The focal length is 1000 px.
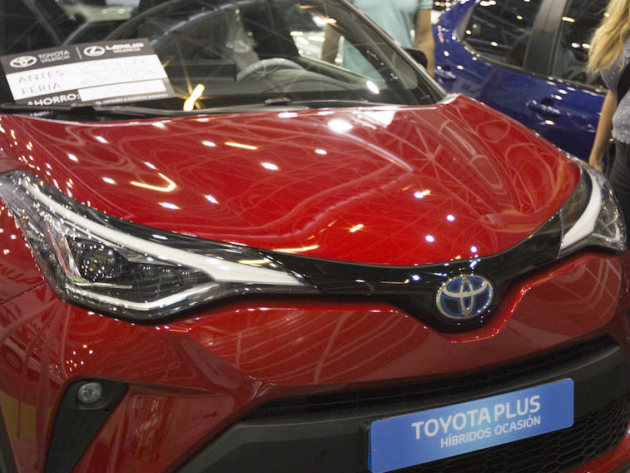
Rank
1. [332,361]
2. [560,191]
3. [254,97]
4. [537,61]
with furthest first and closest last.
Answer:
[537,61]
[254,97]
[560,191]
[332,361]

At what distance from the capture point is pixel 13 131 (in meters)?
2.10

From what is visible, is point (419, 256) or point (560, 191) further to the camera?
point (560, 191)

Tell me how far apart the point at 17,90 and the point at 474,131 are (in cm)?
104

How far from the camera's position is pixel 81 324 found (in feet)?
5.41

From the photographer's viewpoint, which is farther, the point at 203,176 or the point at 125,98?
the point at 125,98

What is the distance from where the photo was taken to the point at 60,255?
1.72 meters

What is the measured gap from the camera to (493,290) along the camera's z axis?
68.7 inches

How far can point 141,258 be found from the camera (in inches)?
66.3

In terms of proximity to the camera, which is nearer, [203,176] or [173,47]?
[203,176]

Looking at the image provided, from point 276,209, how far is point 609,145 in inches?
63.5

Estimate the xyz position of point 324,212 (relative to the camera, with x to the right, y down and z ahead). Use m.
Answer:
(0.02, -0.04, 1.78)

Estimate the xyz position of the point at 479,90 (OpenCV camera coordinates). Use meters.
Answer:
(0.68, -0.60, 4.09)

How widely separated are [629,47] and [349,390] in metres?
1.40

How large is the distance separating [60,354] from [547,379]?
2.80ft

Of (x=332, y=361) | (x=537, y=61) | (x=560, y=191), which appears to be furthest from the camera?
(x=537, y=61)

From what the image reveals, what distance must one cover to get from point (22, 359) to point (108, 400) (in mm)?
191

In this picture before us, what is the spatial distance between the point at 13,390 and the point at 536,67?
8.85 feet

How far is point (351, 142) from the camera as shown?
2100mm

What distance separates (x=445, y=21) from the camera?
14.7ft

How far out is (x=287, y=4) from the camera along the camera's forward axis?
2.87 metres

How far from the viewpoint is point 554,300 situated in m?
1.80

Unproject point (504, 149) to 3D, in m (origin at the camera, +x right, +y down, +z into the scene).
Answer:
(0.42, -0.19, 2.17)
